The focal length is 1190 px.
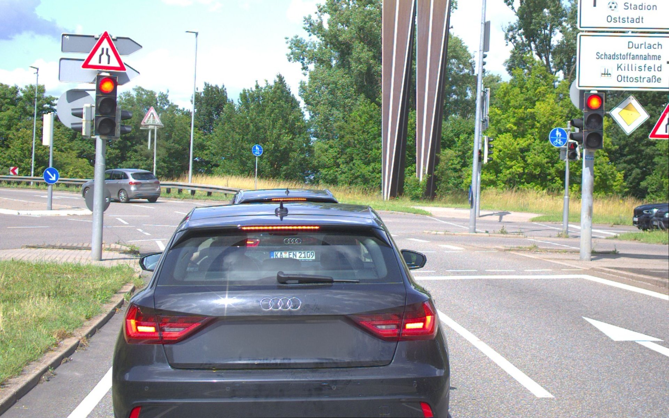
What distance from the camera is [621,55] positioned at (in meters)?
23.4

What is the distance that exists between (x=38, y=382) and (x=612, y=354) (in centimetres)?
509

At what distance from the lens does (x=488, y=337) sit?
11784mm

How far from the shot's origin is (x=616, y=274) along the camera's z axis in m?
19.6

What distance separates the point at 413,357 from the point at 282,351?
25.0 inches

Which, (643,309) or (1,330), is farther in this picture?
(643,309)

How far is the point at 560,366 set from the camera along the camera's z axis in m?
10.0

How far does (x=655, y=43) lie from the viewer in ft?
76.5

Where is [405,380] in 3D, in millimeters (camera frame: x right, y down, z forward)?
(352, 843, 5768)

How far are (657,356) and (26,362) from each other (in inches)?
217

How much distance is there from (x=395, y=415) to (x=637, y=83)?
1879 centimetres

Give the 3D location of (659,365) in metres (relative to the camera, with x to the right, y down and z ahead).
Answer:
(2.83, 1.38, 10.32)

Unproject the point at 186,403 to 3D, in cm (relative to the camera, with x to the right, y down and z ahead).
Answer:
(-70, 95, 575)

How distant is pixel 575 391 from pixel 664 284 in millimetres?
9539

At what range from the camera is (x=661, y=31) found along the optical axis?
23.4 meters

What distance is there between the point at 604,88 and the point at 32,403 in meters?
17.1

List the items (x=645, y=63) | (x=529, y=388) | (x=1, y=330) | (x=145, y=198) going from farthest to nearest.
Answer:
(x=145, y=198)
(x=645, y=63)
(x=1, y=330)
(x=529, y=388)

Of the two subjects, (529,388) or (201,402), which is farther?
(529,388)

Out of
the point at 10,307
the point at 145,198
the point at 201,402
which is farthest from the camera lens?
the point at 145,198

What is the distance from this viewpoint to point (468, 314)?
45.3 feet

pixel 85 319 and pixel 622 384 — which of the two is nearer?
pixel 622 384

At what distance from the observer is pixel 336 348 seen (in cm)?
582

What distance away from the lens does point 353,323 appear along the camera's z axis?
220 inches
